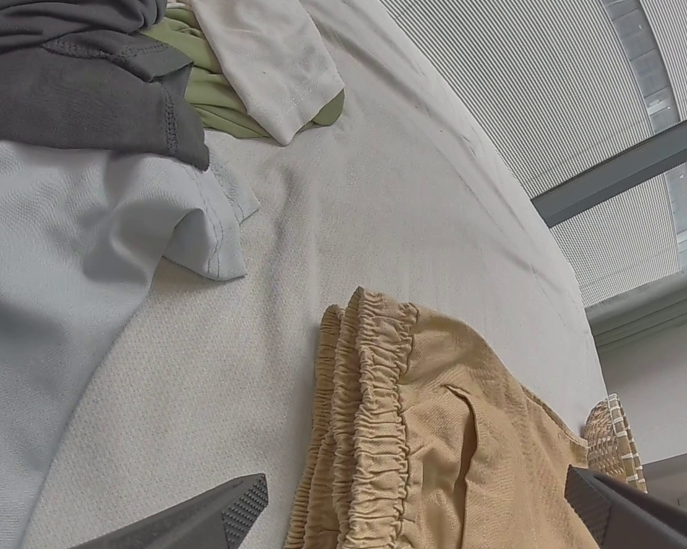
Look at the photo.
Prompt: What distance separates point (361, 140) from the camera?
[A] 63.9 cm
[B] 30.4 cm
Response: B

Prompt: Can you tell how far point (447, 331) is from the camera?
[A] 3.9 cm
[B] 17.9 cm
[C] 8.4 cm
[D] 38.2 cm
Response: B

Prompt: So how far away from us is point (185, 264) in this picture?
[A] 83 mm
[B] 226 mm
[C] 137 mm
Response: C

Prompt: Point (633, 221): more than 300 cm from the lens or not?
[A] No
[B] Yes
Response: A

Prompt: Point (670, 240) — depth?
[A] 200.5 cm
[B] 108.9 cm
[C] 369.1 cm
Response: B

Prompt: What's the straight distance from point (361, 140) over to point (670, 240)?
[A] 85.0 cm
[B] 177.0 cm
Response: B

